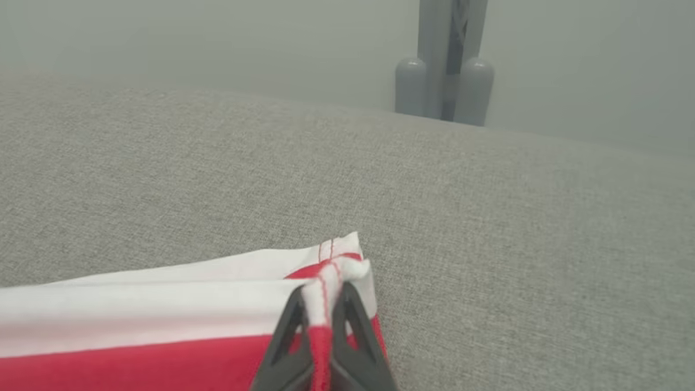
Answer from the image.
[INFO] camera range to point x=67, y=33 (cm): 68.8
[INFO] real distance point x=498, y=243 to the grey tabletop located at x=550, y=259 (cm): 2.2
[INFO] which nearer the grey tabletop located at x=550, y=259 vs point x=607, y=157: grey tabletop located at x=550, y=259
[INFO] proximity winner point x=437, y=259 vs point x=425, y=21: point x=437, y=259
